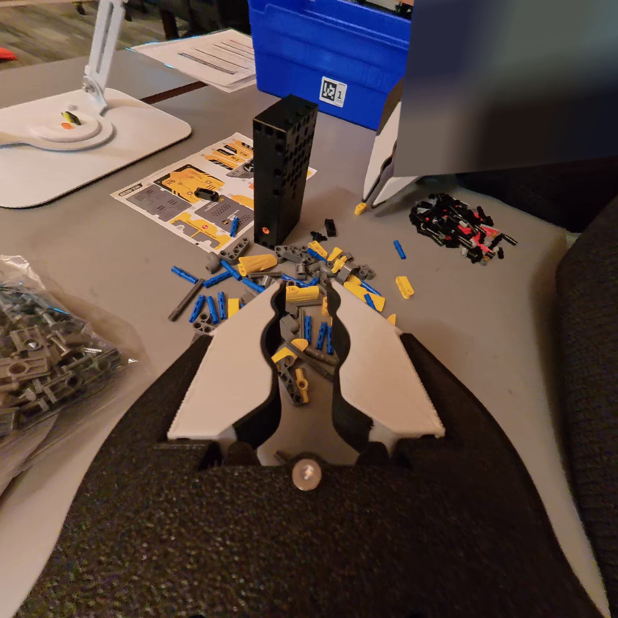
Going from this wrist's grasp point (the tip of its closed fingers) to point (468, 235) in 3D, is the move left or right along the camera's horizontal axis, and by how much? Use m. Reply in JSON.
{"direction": "right", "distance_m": 0.187}

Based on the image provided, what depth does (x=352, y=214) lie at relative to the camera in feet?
0.980

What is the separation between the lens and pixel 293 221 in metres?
0.257

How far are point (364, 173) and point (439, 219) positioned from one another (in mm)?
119

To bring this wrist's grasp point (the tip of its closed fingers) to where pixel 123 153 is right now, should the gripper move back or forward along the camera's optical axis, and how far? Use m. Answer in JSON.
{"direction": "forward", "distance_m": 0.134}

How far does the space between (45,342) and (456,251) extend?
356 mm

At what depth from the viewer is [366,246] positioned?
0.274 metres

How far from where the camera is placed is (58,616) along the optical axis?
0.121 feet

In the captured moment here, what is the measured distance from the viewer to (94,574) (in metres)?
0.040

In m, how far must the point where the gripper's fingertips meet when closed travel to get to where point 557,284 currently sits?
0.259

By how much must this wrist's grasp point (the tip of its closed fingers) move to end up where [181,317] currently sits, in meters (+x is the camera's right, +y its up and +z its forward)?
(-0.096, -0.021, 0.043)

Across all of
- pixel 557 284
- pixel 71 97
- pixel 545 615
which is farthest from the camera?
pixel 71 97

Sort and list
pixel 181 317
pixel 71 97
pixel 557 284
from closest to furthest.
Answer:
pixel 181 317, pixel 557 284, pixel 71 97

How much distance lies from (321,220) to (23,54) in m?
3.092

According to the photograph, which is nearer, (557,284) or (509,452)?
(509,452)

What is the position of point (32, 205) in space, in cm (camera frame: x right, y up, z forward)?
(-24.2, 9.1, 22.7)

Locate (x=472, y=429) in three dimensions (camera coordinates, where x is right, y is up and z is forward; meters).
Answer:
(0.041, -0.030, 0.064)

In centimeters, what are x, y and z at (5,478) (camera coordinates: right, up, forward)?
(-14.9, -8.3, 12.7)

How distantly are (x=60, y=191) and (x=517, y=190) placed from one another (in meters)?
0.520

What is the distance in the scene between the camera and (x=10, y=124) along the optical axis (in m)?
0.278

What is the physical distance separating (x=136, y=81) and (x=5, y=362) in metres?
0.464

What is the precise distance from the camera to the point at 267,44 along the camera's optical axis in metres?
0.388

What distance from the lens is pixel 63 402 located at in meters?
0.137

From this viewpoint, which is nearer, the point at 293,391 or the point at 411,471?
the point at 411,471

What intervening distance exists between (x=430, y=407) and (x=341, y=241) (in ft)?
0.735

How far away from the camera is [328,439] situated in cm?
16.6

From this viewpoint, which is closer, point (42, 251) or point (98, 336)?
point (98, 336)
